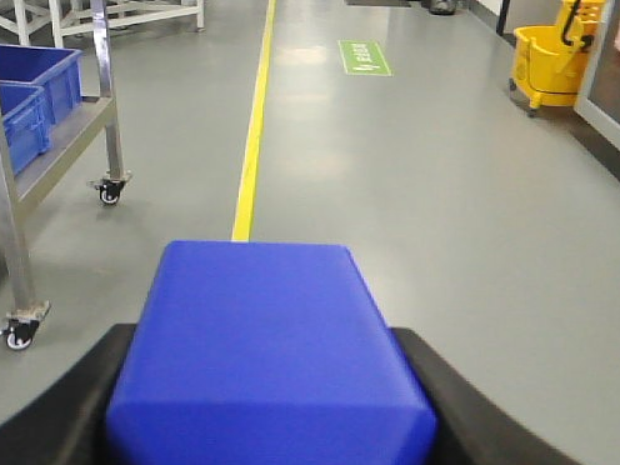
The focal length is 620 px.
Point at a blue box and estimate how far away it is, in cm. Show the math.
Location: (270, 413)
Edges: (115, 390), (420, 390)
Size in the image = 420 - 115 = 305 px
Real size ~ 4.5 cm
Depth = focal length * real size / size in the image = 620 * 4.5 / 305 = 9.1 cm
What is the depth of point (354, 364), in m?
0.100
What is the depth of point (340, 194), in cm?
228.0
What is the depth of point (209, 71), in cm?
345.2
